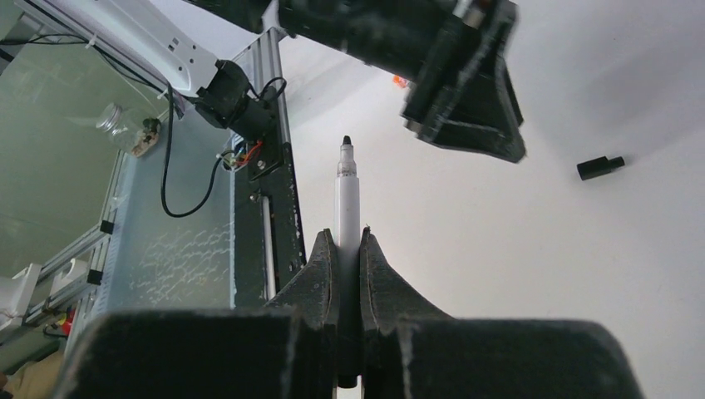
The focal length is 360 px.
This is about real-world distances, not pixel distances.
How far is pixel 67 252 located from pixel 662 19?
3.702 feet

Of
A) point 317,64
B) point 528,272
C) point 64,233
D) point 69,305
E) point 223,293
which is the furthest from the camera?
point 64,233

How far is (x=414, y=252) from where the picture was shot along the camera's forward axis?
14.93 inches

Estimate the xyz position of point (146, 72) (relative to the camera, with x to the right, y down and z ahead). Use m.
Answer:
(-0.476, -0.289, 0.809)

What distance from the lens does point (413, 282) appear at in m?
0.365

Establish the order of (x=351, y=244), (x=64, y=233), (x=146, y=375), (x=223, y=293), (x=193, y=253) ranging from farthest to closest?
(x=64, y=233)
(x=193, y=253)
(x=223, y=293)
(x=351, y=244)
(x=146, y=375)

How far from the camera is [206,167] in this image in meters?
0.689

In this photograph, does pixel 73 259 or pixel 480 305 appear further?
pixel 73 259

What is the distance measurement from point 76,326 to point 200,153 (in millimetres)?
421

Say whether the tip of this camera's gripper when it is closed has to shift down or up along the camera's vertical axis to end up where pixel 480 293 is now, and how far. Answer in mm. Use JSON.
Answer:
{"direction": "down", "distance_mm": 69}

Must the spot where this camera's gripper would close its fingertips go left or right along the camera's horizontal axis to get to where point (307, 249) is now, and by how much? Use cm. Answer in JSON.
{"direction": "left", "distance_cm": 6.0}

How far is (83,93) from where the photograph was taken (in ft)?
6.950

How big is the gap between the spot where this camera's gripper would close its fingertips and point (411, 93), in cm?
13.2

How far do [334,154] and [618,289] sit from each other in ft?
1.180

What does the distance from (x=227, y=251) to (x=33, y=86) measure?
2.226 meters

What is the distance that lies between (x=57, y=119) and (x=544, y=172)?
2.508 m

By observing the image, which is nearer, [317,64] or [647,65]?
[647,65]

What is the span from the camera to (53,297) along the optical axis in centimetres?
77.0

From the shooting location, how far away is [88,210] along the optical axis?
2.005 metres

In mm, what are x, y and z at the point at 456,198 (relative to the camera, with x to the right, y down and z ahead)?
(106, -1, 380)

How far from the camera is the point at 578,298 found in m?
0.284

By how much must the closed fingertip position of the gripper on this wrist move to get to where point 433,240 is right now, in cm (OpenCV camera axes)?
(8.3, 2.6, 22.3)

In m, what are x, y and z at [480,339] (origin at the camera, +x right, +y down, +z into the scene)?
(0.012, 0.013, 0.033)

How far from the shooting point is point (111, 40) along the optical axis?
747 mm

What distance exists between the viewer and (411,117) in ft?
0.819

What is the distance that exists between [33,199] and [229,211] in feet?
6.188

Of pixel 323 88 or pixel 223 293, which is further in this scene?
pixel 323 88
